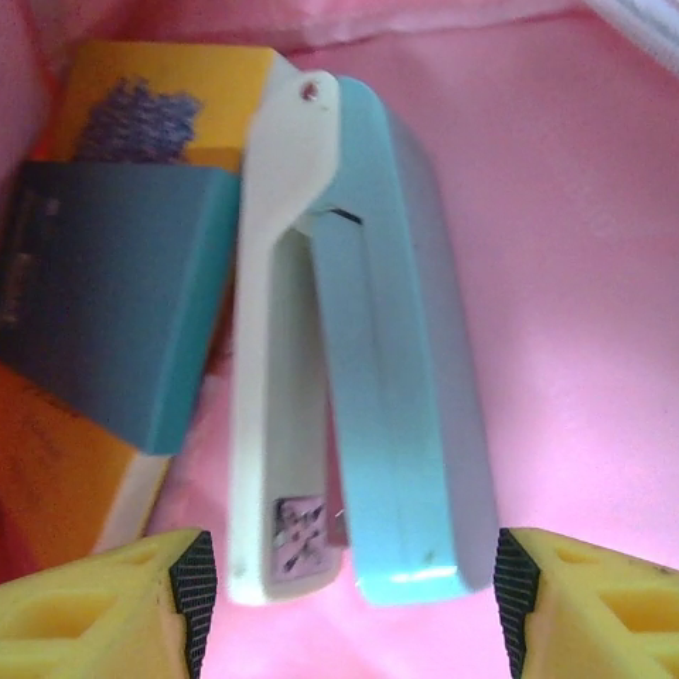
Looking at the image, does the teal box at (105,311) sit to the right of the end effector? nope
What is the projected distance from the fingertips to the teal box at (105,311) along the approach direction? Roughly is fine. 10 centimetres
